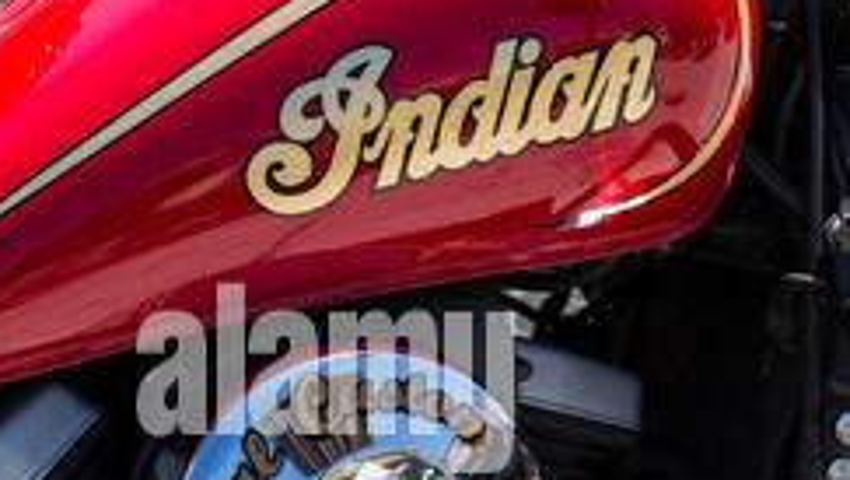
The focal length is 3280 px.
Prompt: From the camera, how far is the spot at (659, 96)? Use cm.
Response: 156.2 cm

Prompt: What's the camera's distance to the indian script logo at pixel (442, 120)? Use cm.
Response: 152.2 cm

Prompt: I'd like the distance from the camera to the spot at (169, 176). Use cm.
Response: 149.6 cm

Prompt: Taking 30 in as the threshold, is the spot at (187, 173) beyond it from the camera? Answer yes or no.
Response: Yes

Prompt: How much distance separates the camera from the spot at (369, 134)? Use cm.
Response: 151.4 cm

